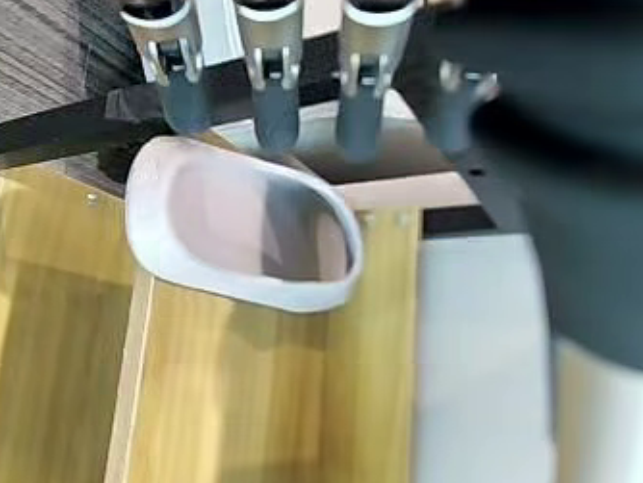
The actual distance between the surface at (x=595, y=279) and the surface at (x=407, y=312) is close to forty-one centimetres.
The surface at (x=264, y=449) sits thirty-nine centimetres from the camera.
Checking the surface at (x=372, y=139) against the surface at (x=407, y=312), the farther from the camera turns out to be the surface at (x=407, y=312).
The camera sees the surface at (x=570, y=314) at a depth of seven centimetres.
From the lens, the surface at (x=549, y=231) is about six centimetres away.
